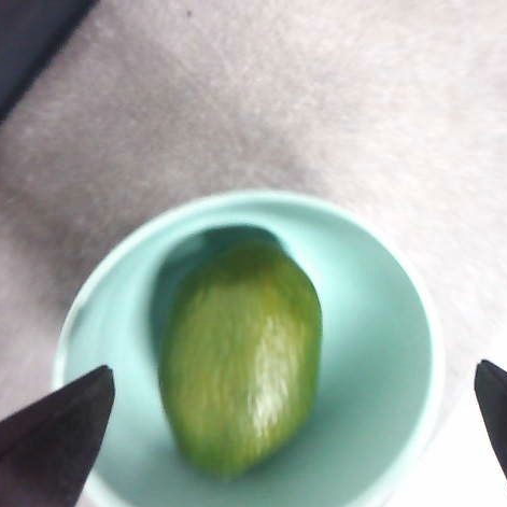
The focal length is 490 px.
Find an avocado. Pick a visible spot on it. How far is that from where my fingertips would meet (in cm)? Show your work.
Where the fingertips would meet: at (300, 375), depth ≈ 12.3 cm
Avocado: at (240, 354), depth ≈ 16.0 cm
Ahead = object depth - fingertip depth = 16.0 - 12.3 = 3.7 cm
Right of the fingertips ≈ -1.9 cm
Down from the fingertips ≈ 0.2 cm
Distance = √(ahead² + right² + down²) = √(3.7² + (-1.9)² + 0.2²) = 4.2 cm
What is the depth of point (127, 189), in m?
0.188
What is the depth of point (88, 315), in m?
0.157
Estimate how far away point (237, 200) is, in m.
0.162
